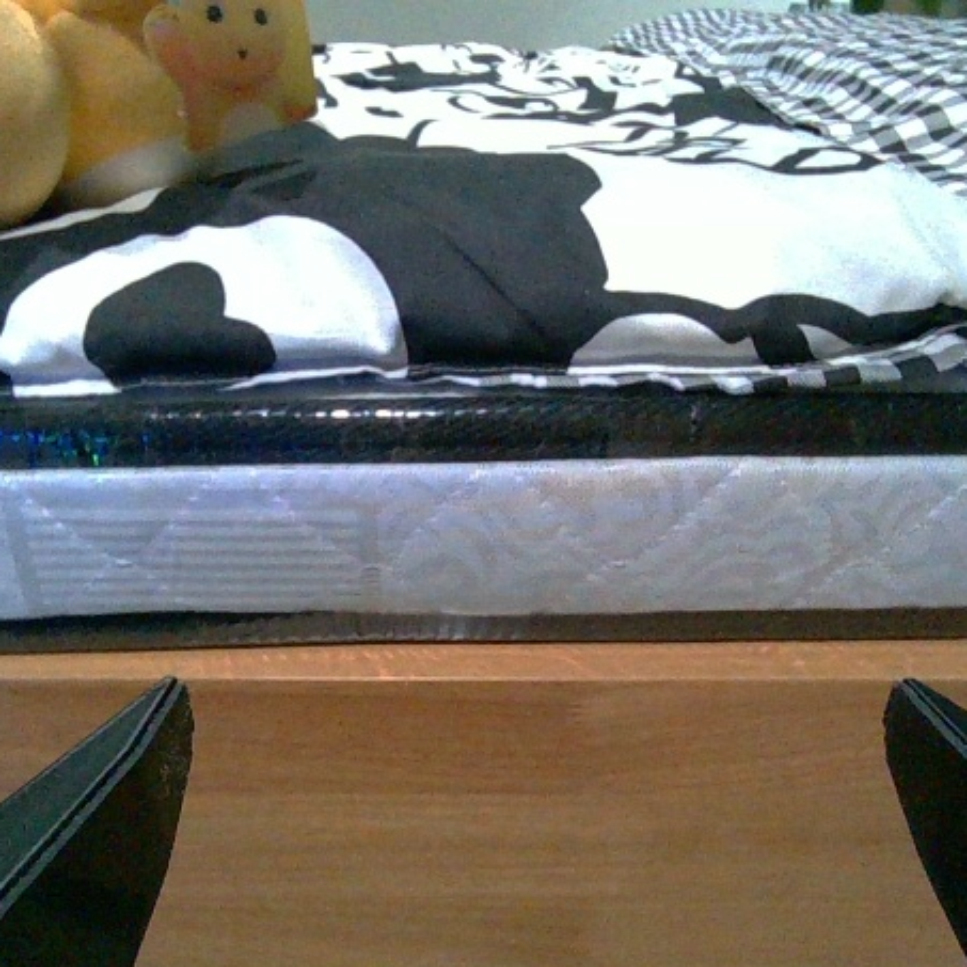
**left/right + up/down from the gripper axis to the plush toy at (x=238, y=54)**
Move the gripper 91mm left and 63mm up.

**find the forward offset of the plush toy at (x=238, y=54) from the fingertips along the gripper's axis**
It's 275mm.

